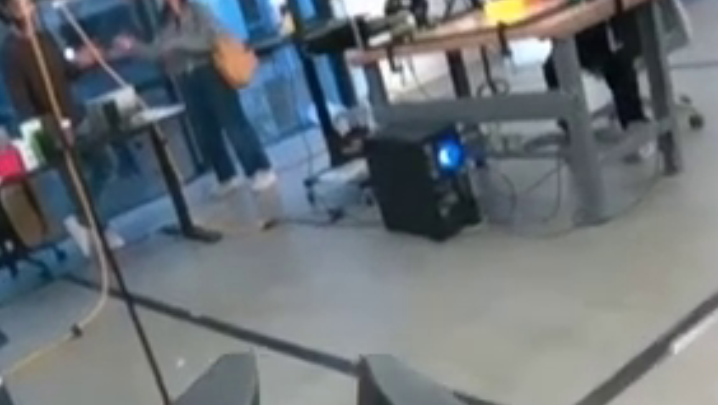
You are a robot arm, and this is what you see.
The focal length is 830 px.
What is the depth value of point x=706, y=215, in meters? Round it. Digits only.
3.32
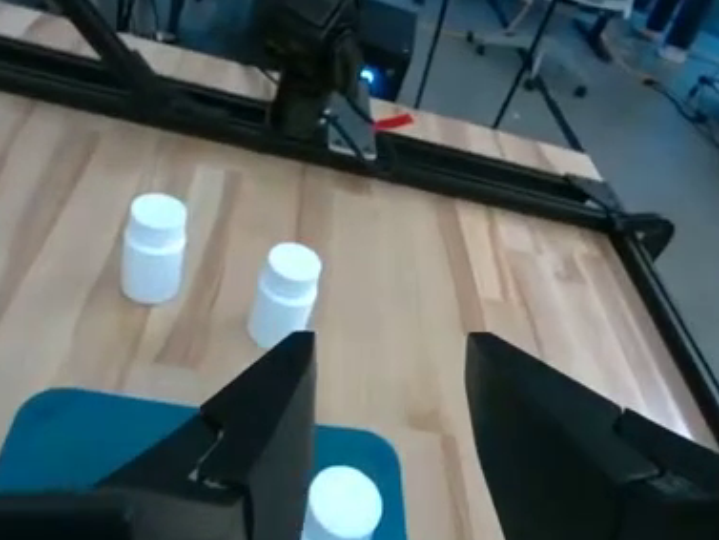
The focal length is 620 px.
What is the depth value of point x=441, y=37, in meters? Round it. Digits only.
3.70
